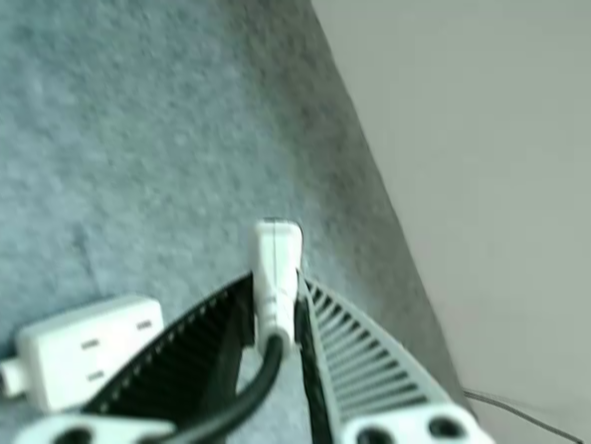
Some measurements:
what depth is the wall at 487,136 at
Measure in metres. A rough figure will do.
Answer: 0.33 m
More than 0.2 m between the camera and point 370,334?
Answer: No
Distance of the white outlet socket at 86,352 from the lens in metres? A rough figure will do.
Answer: 0.16 m
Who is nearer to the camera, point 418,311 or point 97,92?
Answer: Point 97,92
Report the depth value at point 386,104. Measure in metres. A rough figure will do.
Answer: 0.35 m
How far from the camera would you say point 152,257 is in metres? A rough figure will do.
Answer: 0.20 m
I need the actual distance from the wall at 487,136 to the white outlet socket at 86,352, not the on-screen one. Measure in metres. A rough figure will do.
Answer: 0.29 m
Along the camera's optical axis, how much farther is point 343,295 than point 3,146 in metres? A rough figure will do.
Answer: 0.20 m
